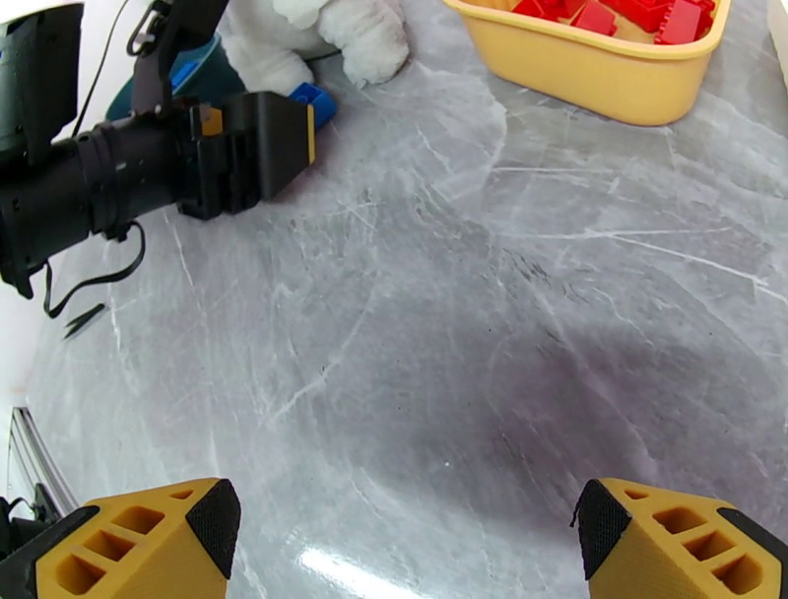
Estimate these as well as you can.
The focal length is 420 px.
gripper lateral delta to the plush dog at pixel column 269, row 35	4 inches left.
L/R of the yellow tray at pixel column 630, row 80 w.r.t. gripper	Right.
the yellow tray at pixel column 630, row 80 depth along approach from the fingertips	5 inches.
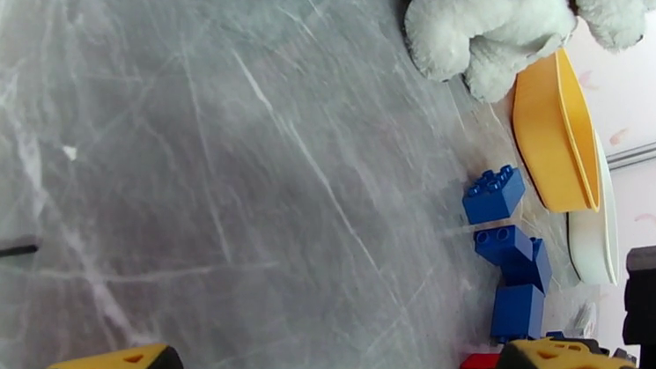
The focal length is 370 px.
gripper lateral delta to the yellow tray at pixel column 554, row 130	8 inches right.
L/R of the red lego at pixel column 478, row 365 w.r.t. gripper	Right.
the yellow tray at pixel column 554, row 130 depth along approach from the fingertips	9 inches.
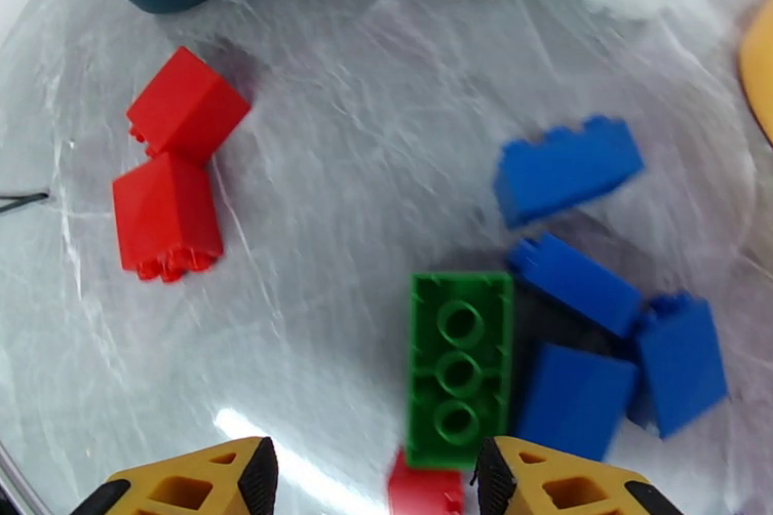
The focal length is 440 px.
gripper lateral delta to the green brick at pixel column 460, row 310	1 inch right.
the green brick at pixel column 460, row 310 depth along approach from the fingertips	2 inches.
